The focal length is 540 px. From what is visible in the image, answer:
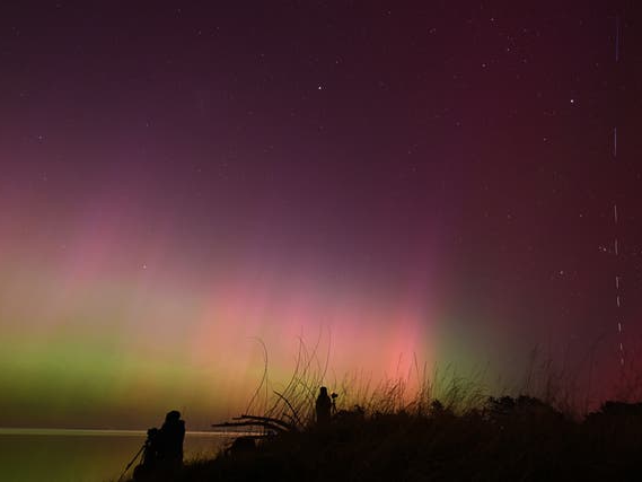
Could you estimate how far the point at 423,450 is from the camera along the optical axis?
21.9ft

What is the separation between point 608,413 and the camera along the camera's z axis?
841 centimetres

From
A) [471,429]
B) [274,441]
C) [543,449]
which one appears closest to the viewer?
[543,449]

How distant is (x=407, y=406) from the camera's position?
31.1ft

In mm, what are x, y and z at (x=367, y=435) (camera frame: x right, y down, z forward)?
(662, 2767, 7704)

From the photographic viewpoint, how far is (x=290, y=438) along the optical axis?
869cm

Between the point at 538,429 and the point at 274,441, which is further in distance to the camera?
the point at 274,441

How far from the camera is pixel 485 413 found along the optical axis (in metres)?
8.81

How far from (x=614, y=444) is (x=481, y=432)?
64.2 inches

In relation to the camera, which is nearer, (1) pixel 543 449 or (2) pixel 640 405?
(1) pixel 543 449

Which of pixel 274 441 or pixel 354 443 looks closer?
pixel 354 443

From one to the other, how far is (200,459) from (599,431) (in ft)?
21.7

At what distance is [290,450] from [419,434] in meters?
1.80

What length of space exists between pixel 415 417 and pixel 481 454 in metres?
2.12

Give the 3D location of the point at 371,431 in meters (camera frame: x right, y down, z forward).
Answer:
(0.75, 2.79, 7.90)

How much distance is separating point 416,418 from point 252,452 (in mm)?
2587

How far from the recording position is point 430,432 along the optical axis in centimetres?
732

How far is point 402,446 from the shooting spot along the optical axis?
22.5 feet

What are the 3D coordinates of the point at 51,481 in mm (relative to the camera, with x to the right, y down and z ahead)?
(-33430, 29801, 68112)

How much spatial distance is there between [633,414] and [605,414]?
1.31 ft

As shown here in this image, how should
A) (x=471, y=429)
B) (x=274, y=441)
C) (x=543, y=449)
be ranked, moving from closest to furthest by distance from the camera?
(x=543, y=449), (x=471, y=429), (x=274, y=441)

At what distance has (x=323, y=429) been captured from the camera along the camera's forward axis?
8.47 metres

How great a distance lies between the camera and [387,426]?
816cm
